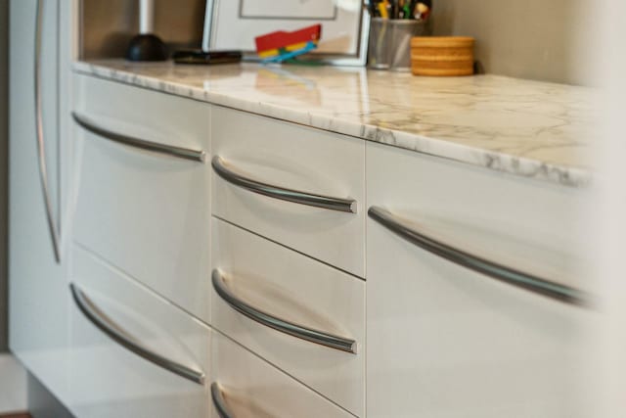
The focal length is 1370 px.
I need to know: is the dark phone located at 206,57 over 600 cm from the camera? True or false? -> false
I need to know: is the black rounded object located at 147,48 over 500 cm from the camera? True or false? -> false
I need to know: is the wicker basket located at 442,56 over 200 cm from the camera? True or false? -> true
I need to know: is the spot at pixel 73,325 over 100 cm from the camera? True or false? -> true
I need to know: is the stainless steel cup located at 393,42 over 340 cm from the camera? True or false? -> false
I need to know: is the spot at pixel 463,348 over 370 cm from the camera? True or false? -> false
